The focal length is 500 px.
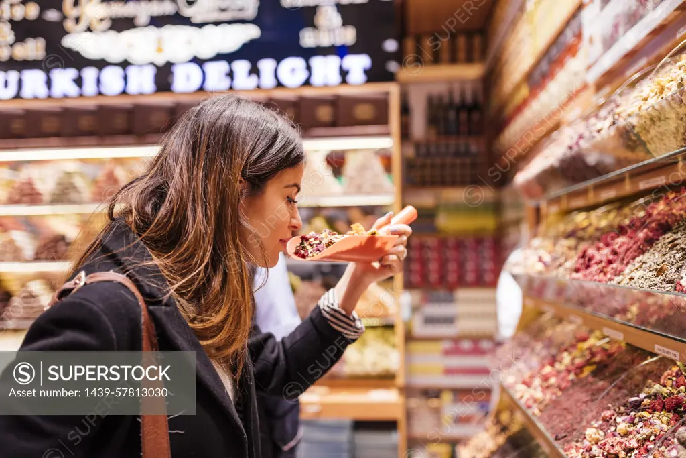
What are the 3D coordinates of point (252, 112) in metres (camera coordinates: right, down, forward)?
(-0.22, -0.28, 1.23)

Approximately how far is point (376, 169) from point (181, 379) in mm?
2801

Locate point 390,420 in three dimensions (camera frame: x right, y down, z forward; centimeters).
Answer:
(34, 136, 358)

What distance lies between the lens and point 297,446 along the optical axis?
283cm

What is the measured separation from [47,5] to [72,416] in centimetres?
417

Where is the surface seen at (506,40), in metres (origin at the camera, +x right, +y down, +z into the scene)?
(1.17, -1.35, 3.62)

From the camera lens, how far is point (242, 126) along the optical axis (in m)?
1.18

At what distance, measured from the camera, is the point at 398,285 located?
3619 mm

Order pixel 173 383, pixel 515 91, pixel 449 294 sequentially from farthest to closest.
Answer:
1. pixel 449 294
2. pixel 515 91
3. pixel 173 383

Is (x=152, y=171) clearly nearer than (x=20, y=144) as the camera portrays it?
Yes

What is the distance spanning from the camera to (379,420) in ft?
11.6

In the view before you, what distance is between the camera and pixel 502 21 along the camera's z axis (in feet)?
12.2

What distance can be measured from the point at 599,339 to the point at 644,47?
0.94m

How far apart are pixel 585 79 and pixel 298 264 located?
230 centimetres

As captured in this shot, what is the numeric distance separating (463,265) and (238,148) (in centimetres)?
346

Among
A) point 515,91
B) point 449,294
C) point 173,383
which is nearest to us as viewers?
point 173,383

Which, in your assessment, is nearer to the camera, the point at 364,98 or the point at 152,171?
the point at 152,171

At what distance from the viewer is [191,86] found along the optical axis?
12.6 ft

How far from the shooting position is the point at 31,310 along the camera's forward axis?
3670mm

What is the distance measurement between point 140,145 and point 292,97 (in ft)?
4.02

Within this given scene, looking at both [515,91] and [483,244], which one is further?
[483,244]

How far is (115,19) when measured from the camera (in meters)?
3.94

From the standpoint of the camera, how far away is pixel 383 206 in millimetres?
3705
